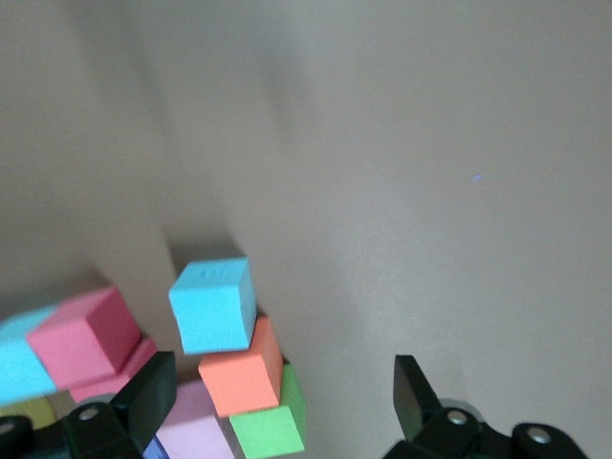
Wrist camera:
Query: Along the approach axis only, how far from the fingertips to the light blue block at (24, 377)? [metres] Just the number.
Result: 0.161
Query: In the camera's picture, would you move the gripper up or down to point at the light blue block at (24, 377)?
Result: down
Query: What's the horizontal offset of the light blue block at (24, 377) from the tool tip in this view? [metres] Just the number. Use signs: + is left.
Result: 0.247
